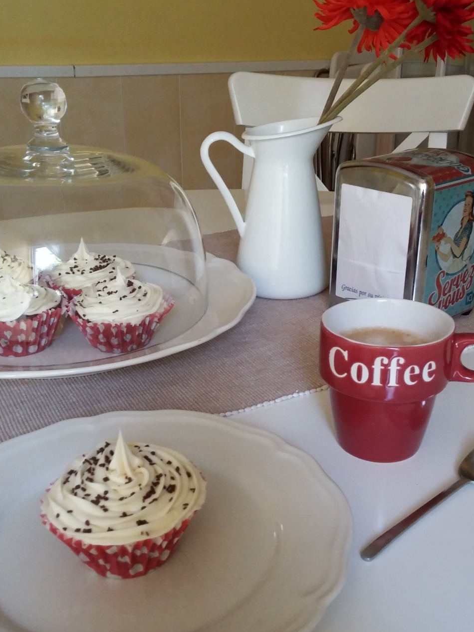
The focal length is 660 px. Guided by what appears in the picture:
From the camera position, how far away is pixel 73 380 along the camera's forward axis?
2.02 feet

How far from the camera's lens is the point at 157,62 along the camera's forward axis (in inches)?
84.9

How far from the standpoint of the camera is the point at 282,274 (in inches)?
30.7

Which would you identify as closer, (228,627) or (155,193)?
(228,627)

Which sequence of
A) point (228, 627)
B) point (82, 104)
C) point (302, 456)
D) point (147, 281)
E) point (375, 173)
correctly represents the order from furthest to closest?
point (82, 104), point (147, 281), point (375, 173), point (302, 456), point (228, 627)

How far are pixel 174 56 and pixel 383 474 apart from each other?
1.99 meters

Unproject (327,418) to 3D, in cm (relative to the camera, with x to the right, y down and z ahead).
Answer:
(8, 9, 55)

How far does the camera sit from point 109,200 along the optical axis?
87 cm

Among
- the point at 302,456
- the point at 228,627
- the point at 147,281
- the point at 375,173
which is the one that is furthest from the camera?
the point at 147,281

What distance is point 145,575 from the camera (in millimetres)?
384

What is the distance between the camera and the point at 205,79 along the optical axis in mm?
2250

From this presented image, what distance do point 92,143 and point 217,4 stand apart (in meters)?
0.62

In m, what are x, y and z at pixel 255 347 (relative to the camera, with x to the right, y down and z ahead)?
(0.02, 0.03, 0.68)

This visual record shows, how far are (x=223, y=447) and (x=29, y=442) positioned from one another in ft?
0.47

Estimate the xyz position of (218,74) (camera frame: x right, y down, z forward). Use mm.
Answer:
(-63, -832, 2265)

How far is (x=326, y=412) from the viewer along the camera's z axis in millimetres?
564

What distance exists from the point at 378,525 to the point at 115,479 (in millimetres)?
172

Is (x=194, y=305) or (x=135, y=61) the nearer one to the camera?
(x=194, y=305)

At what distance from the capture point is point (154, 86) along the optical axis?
2.18 m

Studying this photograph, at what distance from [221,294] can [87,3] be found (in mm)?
1594

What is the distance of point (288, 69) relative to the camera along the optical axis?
2.39 metres

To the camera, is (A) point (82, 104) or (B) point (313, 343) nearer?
(B) point (313, 343)

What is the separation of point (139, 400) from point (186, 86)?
6.10 feet
